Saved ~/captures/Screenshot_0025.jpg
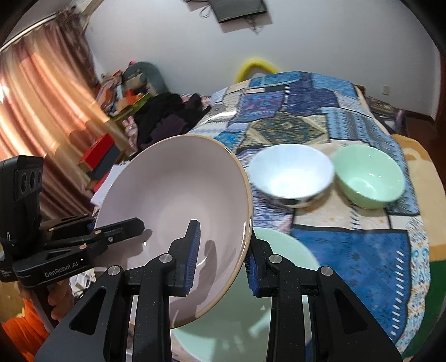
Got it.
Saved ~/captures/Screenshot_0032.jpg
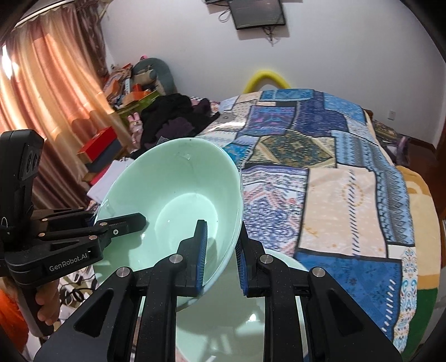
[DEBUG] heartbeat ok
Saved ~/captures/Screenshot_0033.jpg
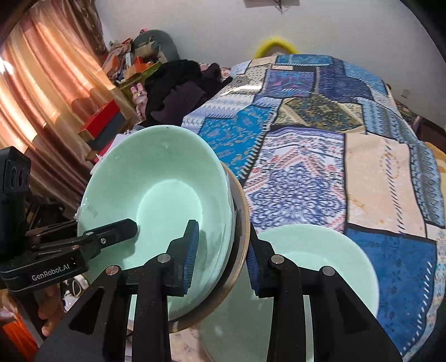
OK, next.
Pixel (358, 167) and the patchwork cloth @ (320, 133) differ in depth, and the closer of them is pixel (358, 167).
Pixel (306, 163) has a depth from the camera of 25.7 cm.
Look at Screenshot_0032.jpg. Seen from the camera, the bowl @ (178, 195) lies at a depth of 17.1 cm.
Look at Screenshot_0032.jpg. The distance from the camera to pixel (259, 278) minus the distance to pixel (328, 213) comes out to -20.0 cm.
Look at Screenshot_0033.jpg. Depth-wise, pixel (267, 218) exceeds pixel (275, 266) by 15.0 cm.
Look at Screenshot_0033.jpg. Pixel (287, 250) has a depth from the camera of 17.1 cm.
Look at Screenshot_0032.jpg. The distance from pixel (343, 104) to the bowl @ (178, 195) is 75.9 cm.
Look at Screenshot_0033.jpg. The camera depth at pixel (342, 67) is 41.4 cm.
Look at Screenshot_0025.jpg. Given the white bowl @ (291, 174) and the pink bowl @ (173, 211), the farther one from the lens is the white bowl.
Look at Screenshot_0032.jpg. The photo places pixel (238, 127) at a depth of 65.9 cm.
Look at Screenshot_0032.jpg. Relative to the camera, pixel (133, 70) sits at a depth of 135.0 cm.
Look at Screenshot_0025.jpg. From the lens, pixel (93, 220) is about 15.5 cm away.
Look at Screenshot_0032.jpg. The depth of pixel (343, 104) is 52.7 cm.
